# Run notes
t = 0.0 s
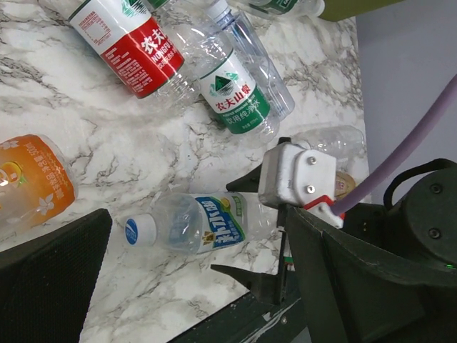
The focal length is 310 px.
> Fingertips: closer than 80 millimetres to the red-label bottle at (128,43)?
no
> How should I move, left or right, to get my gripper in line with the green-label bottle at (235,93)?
right
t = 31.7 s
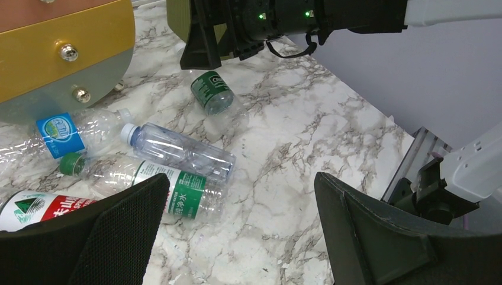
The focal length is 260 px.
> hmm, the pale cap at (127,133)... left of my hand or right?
left
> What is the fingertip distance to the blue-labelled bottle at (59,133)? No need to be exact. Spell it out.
three hundred twenty-two millimetres
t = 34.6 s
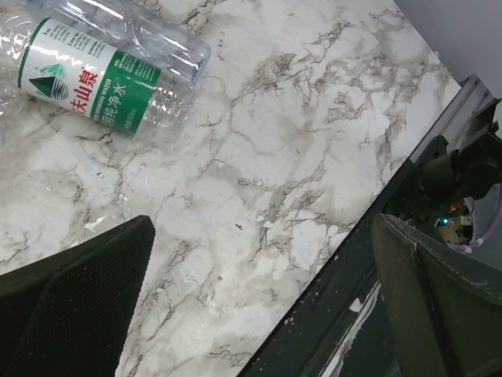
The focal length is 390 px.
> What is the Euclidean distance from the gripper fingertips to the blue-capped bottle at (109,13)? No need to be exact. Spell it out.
two hundred ninety-eight millimetres
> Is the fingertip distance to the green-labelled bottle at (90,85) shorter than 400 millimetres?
yes
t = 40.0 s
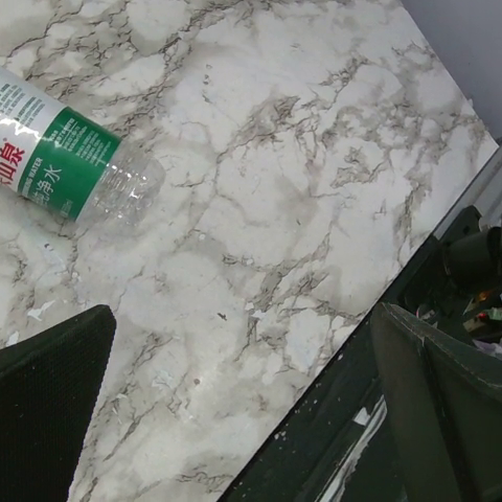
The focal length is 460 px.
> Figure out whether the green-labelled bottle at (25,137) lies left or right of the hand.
left
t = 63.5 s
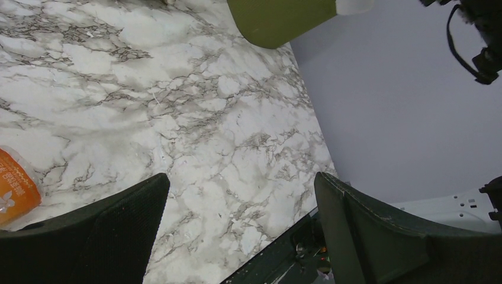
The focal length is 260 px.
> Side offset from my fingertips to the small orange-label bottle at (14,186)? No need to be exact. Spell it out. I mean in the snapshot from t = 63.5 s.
left one hundred eighty-three millimetres
